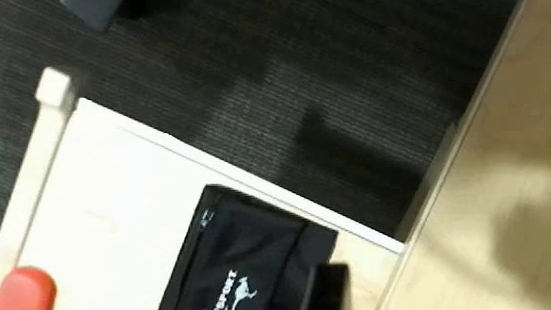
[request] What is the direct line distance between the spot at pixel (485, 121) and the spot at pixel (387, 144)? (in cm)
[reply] About 84 cm.
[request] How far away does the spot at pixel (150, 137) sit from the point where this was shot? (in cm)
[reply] About 57 cm.
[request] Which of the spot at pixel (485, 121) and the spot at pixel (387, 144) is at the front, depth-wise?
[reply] The spot at pixel (485, 121).
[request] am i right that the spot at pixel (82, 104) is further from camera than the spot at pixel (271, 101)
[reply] No.
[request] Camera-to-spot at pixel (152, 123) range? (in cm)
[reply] About 135 cm.
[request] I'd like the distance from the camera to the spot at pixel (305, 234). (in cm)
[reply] About 56 cm.
